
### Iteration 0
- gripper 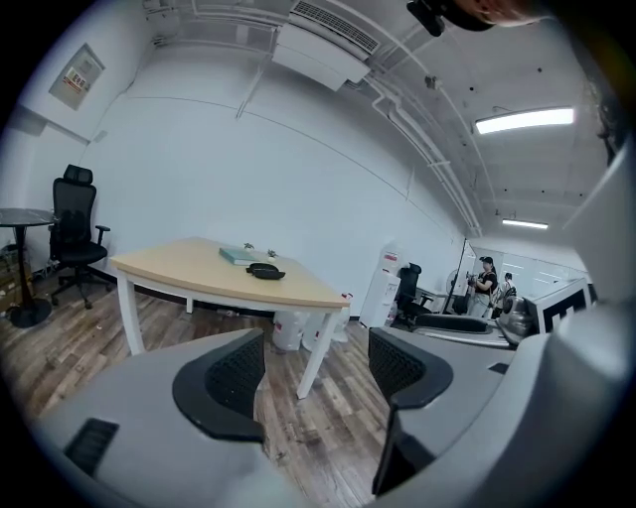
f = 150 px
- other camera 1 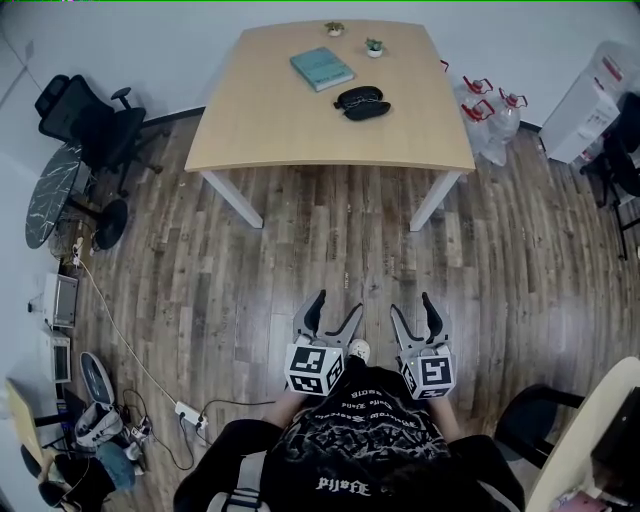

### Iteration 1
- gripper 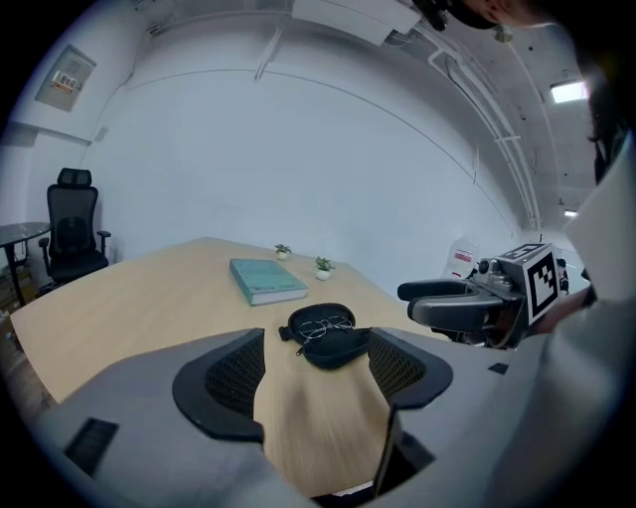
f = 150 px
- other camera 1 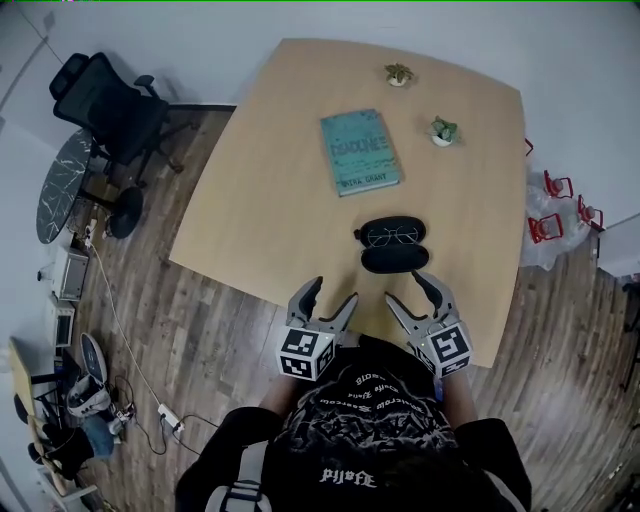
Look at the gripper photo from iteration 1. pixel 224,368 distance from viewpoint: 0.06 m
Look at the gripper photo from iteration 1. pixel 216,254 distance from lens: 0.60 m
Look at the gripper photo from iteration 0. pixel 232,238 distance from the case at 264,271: 0.94 m
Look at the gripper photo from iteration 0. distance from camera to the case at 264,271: 0.66 m
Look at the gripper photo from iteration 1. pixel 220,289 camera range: 0.35 m
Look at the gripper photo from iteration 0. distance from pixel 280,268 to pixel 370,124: 2.38 m
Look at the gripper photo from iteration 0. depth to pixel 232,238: 1.34 m
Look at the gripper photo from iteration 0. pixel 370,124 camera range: 1.74 m
